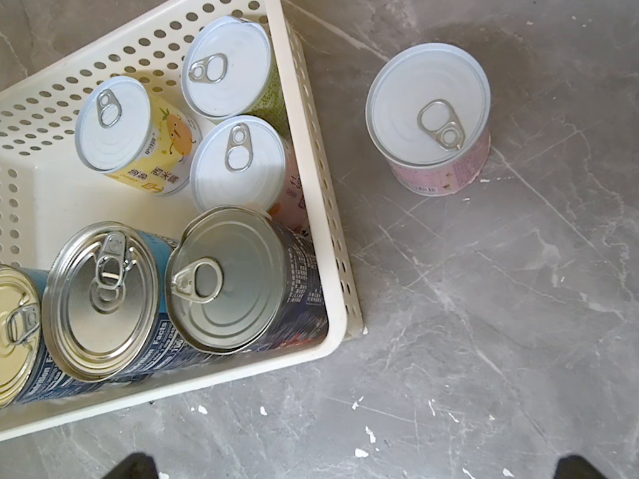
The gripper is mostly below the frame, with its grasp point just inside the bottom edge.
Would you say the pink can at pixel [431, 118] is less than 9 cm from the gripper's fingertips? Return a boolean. false
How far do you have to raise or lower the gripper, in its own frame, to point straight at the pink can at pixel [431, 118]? 3.3 cm up
